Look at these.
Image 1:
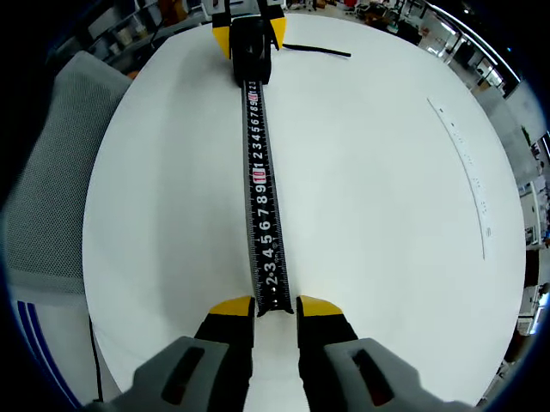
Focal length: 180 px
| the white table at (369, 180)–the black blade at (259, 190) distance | 102 mm |
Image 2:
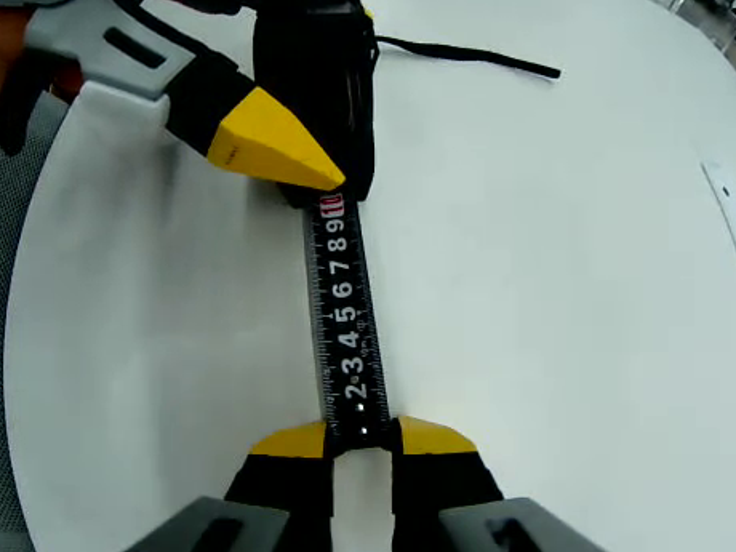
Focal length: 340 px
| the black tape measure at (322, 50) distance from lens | 98 mm |
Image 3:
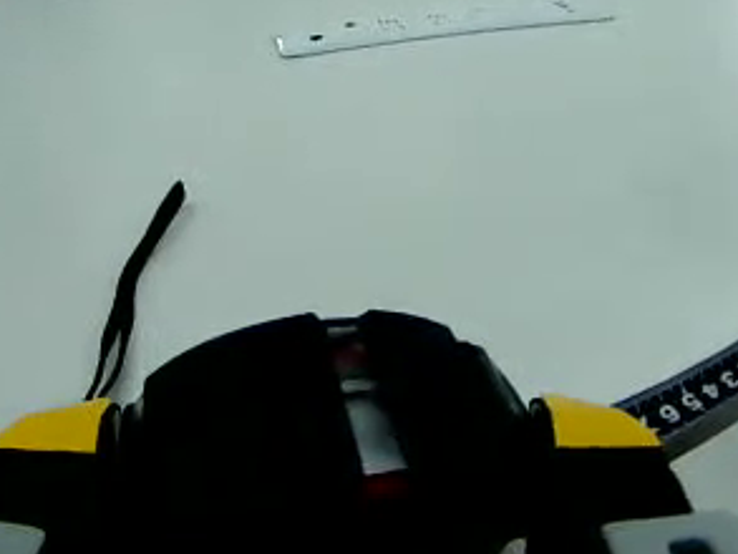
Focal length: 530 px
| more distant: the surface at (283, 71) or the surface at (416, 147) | the surface at (283, 71) |
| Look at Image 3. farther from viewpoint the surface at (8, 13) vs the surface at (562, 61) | the surface at (8, 13) |
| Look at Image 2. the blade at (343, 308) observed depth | 130 mm |
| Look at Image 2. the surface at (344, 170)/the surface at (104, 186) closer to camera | the surface at (344, 170) |
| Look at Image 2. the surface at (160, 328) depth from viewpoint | 142 mm |
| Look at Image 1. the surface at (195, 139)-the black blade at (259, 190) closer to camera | the black blade at (259, 190) |
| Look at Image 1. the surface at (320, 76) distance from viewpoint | 192 mm |
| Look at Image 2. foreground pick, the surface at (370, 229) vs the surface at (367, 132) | the surface at (367, 132) |
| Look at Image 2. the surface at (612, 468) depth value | 114 mm |
